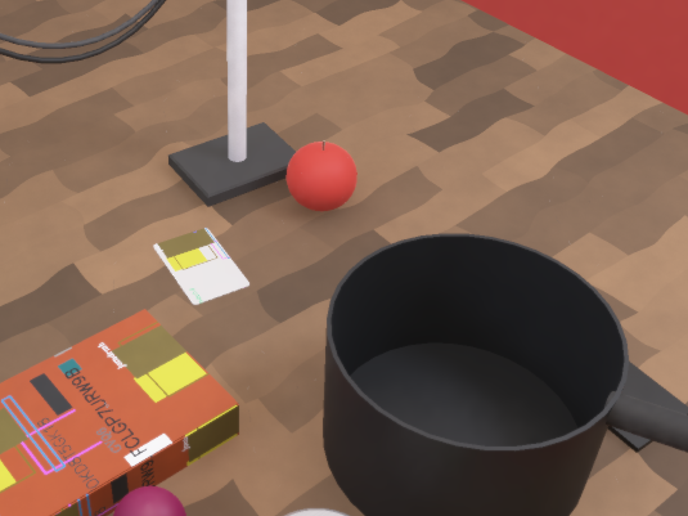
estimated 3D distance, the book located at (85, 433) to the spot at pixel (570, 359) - 14.1 inches
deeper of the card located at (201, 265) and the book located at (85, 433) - The card
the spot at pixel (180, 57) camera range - 46.0 inches
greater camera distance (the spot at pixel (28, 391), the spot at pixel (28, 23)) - The spot at pixel (28, 23)
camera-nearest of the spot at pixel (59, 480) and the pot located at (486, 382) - The spot at pixel (59, 480)
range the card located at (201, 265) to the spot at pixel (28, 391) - 8.3 inches
